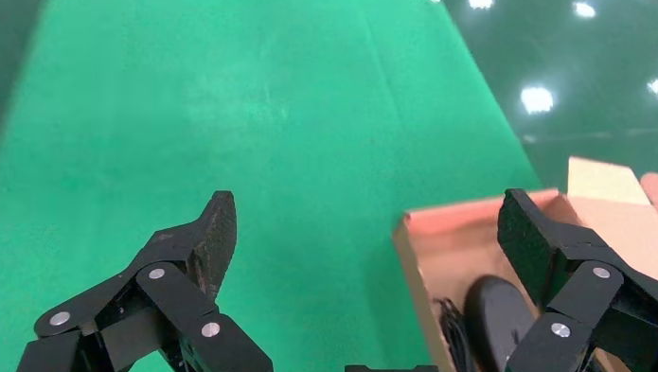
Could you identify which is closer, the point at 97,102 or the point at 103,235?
the point at 103,235

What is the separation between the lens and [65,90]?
1.571 ft

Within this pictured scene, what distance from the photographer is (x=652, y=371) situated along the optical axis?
0.302ft

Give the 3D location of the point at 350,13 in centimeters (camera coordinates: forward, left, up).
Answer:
(62.9, -3.4, 26.5)

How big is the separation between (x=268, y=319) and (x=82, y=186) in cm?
22.8

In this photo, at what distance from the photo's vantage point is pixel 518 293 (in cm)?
36.8

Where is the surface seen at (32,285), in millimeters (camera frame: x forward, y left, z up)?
(350, 246, -83)

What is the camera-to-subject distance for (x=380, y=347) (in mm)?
350

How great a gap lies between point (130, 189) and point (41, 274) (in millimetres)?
103

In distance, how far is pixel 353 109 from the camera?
513 mm

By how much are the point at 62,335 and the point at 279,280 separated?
0.296 meters

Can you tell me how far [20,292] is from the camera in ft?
1.134

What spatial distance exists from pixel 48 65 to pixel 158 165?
210 millimetres

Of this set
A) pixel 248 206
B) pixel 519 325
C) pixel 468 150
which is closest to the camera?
pixel 519 325

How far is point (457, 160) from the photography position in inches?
19.06

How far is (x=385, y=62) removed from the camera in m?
0.573

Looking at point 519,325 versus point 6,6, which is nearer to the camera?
point 519,325

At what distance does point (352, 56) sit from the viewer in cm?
57.2

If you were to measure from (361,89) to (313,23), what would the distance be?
0.483 feet

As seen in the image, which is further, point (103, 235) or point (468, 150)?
point (468, 150)

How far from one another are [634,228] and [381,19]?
442 millimetres

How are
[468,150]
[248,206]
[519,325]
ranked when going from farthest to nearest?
1. [468,150]
2. [248,206]
3. [519,325]

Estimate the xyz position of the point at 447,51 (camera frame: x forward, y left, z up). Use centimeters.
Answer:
(60.5, -17.6, 20.0)
